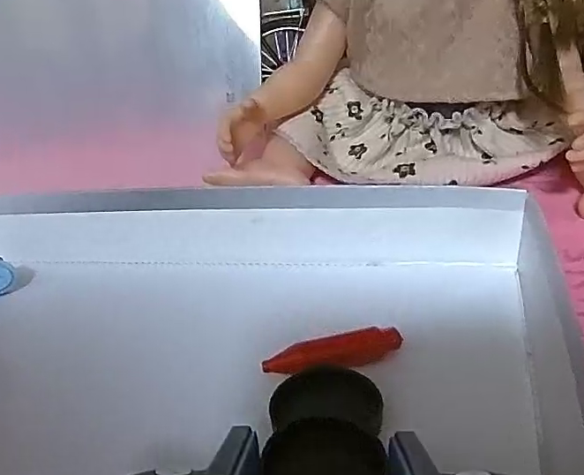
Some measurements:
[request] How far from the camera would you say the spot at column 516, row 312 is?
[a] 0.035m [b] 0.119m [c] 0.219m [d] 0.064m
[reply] c
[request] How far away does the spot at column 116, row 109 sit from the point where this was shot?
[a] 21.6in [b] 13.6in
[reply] b
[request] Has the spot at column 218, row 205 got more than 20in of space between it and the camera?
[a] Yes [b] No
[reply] b
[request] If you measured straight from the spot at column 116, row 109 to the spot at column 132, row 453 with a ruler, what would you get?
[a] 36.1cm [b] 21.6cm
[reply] b
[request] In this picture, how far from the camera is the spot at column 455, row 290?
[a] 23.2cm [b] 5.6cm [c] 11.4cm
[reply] a
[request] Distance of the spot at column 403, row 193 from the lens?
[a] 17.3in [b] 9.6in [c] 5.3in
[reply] b
